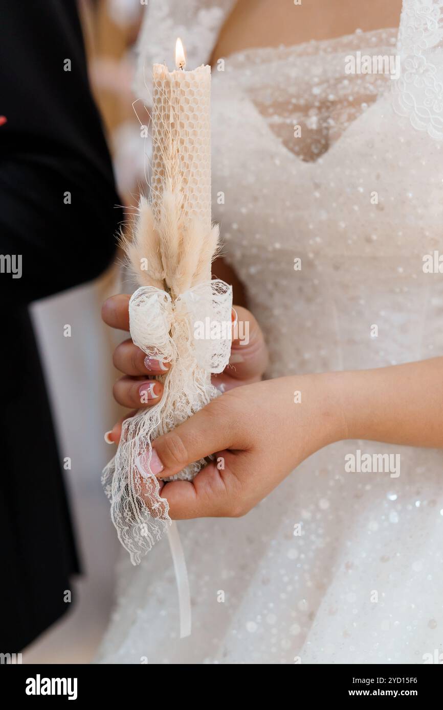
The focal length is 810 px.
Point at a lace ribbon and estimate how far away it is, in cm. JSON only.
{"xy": [181, 396], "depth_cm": 73.7}
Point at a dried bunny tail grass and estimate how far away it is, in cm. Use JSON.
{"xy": [170, 245], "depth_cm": 68.0}
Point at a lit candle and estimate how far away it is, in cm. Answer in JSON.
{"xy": [182, 136], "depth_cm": 65.6}
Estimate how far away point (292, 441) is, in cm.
78.4
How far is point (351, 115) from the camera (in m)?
0.92
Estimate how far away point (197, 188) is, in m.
0.68
